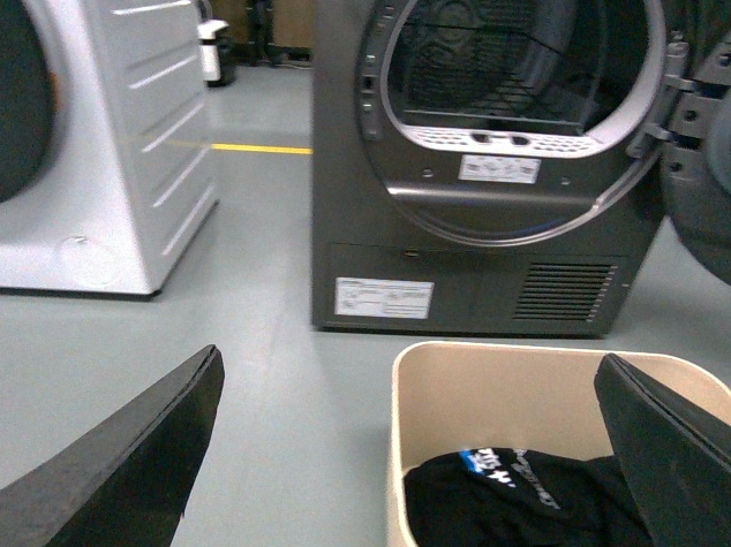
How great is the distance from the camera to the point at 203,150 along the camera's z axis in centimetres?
118.3

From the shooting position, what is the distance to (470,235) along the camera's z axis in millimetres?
831

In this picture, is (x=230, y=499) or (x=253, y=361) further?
(x=253, y=361)

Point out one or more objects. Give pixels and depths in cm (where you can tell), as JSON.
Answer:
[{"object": "hamper", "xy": [503, 395]}, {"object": "floor", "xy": [271, 377], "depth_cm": 80.9}]

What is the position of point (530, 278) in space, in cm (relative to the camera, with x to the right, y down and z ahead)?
(32.2, 0.9, 89.4)

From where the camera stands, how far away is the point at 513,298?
927 millimetres

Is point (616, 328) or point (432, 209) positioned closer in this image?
point (432, 209)

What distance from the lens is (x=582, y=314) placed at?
37.23 inches

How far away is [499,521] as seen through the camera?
0.52m

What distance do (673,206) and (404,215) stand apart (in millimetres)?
414

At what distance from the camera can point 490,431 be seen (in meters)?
0.62

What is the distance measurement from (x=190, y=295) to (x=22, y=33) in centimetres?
54.1

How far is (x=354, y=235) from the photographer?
0.82 metres

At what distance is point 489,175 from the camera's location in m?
0.77

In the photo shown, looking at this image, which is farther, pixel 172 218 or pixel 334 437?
pixel 172 218

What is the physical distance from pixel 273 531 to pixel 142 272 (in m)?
0.59

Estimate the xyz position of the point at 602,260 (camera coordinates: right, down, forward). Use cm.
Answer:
(45.0, -2.4, 87.2)

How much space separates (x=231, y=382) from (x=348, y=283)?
0.28 meters
